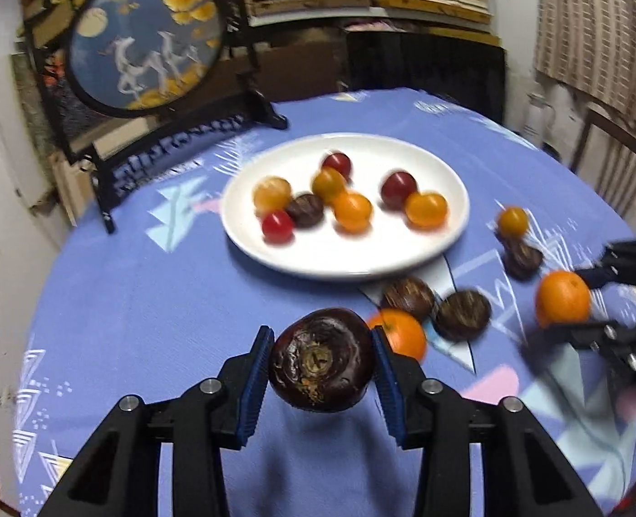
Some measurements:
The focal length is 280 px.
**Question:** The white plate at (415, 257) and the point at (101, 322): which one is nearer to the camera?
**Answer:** The white plate at (415, 257).

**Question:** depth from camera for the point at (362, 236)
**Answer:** 25.9cm.

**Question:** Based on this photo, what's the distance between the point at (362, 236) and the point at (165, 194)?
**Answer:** 31.6cm.

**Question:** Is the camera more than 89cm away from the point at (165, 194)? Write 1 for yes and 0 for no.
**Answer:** 0

